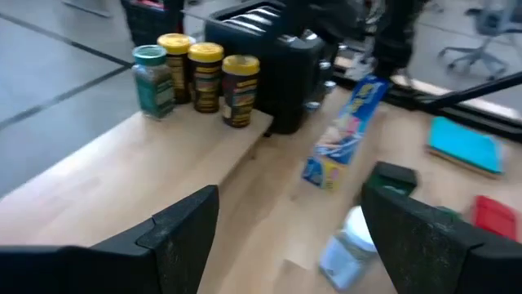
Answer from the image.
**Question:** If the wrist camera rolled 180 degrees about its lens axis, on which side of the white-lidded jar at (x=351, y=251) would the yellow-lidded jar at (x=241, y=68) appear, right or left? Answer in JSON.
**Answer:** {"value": "right"}

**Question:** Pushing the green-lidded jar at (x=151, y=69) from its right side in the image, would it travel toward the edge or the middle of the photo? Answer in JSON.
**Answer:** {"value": "the edge"}

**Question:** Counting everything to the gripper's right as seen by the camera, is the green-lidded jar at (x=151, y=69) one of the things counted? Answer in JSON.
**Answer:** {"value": "no"}

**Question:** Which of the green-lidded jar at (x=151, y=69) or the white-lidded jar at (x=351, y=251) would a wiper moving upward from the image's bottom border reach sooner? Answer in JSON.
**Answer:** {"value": "the white-lidded jar"}

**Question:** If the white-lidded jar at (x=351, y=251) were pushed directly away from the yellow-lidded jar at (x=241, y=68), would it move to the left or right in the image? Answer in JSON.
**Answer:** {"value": "right"}

